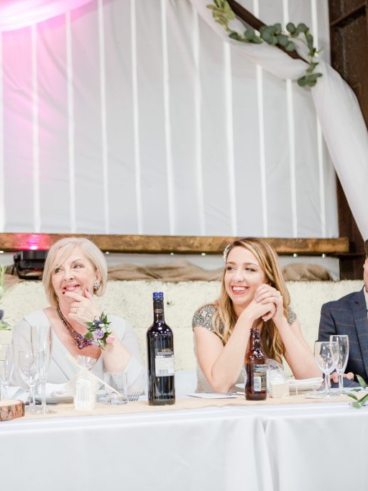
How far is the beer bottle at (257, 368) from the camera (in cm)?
194.1
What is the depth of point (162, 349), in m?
1.82
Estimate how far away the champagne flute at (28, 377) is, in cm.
168.8
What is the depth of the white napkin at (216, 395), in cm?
205.5
